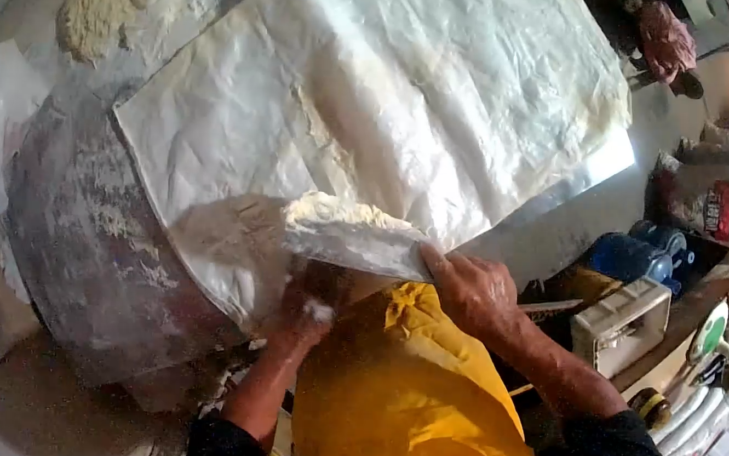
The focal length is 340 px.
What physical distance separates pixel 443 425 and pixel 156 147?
0.557 meters

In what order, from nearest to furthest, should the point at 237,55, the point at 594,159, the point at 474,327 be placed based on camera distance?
the point at 474,327, the point at 237,55, the point at 594,159

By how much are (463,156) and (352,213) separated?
0.180m

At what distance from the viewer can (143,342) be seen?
0.547 meters

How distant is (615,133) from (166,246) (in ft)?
2.577

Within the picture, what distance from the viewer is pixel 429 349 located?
499 mm

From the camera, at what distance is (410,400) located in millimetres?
380

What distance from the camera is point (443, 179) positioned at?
1.499 ft

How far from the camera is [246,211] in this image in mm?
479

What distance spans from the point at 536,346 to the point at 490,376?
0.594ft

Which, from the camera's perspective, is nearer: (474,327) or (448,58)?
(474,327)

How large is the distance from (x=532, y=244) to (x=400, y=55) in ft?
3.744

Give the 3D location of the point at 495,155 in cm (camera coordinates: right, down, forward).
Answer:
(18.9, -10.4, 45.6)

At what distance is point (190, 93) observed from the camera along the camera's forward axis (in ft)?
1.398

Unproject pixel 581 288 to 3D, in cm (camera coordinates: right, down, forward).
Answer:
(83.5, 25.5, 110.2)

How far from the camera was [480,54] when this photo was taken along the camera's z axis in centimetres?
42.7

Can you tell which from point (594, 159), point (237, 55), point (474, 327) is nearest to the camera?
point (474, 327)

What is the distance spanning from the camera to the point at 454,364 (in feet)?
1.564

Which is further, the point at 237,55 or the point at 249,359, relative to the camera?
the point at 249,359

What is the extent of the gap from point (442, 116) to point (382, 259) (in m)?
0.219

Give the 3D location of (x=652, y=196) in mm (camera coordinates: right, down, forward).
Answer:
(1392, -125, 1190)

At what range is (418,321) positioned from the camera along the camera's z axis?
0.592 meters
